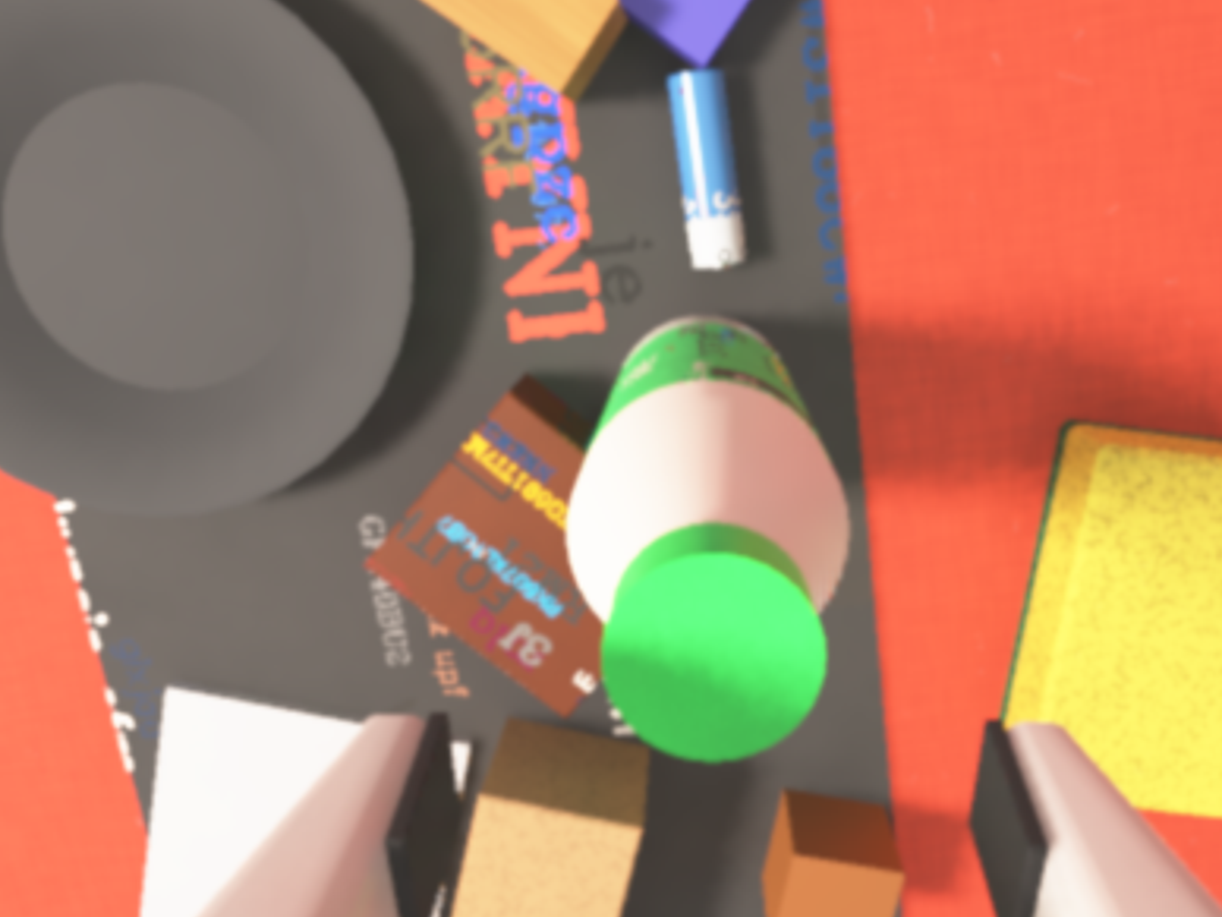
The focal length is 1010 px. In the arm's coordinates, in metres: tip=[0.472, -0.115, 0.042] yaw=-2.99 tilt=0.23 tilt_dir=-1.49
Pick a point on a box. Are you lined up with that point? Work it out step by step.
Box: pixel (508, 546)
Where the gripper would land: (712, 690)
Gap right in the picture ≈ -0.052 m
Gap up in the picture ≈ -0.029 m, ignoring height (the point only appears above the landing spot because of the viewpoint)
Picture right, in the arm's axes = (cos(yaw), sin(yaw)) = (cos(-2.99), sin(-2.99)) = (-0.989, -0.151)
Picture up, in the arm's axes = (-sin(yaw), cos(yaw)) = (0.151, -0.989)
Move = gap right · picture right + gap up · picture up = -0.052 · (-0.989, -0.151) + (-0.029) · (0.151, -0.989) = (0.047, 0.037) m
Goal = tip + move = (0.472, -0.115) + (0.047, 0.037) = (0.519, -0.078) m
Length of the move = √(0.047² + 0.037²) = 0.060 m
Lined up (within 0.02 m)? 0.060 ≥ 0.02, so no
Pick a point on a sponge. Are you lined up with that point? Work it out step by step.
Sponge: pixel (1173, 606)
Where the gripper would land: (712, 690)
Gap right in the picture ≈ 0.129 m
Gap up in the picture ≈ -0.046 m, ignoring height (the point only appears above the landing spot because of the viewpoint)
Picture right, in the arm's axes = (cos(yaw), sin(yaw)) = (cos(-2.99), sin(-2.99)) = (-0.989, -0.151)
Picture up, in the arm's axes = (-sin(yaw), cos(yaw)) = (0.151, -0.989)
Move = gap right · picture right + gap up · picture up = 0.129 · (-0.989, -0.151) + (-0.046) · (0.151, -0.989) = (-0.135, 0.026) m
Goal = tip + move = (0.472, -0.115) + (-0.135, 0.026) = (0.337, -0.089) m
Length of the move = √((-0.135)² + 0.026²) = 0.137 m
Lined up (within 0.02 m)? 0.137 ≥ 0.02, so no
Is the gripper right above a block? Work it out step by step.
Block: pixel (524, 1)
Where the gripper would land: (712, 690)
Gap right in the picture ≈ -0.042 m
Gap up in the picture ≈ 0.109 m
Picture right, in the arm's axes = (cos(yaw), sin(yaw)) = (cos(-2.99), sin(-2.99)) = (-0.989, -0.151)
Picture up, in the arm's axes = (-sin(yaw), cos(yaw)) = (0.151, -0.989)
Move = gap right · picture right + gap up · picture up = -0.042 · (-0.989, -0.151) + 0.109 · (0.151, -0.989) = (0.058, -0.101) m
Goal = tip + move = (0.472, -0.115) + (0.058, -0.101) = (0.530, -0.216) m
Length of the move = √(0.058² + (-0.101)²) = 0.116 m
Lined up (within 0.02 m)? 0.116 ≥ 0.02, so no
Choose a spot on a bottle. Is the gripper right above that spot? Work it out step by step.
Bottle: pixel (710, 590)
Where the gripper would land: (712, 690)
Gap right in the picture ≈ 0.000 m
Gap up in the picture ≈ 0.014 m
Picture right, in the arm's axes = (cos(yaw), sin(yaw)) = (cos(-2.99), sin(-2.99)) = (-0.989, -0.151)
Picture up, in the arm's axes = (-sin(yaw), cos(yaw)) = (0.151, -0.989)
Move = gap right · picture right + gap up · picture up = 0.000 · (-0.989, -0.151) + 0.014 · (0.151, -0.989) = (0.002, -0.014) m
Goal = tip + move = (0.472, -0.115) + (0.002, -0.014) = (0.474, -0.129) m
Length of the move = √(0.002² + (-0.014)²) = 0.014 m
Lined up (within 0.02 m)? 0.014 < 0.02, so yes
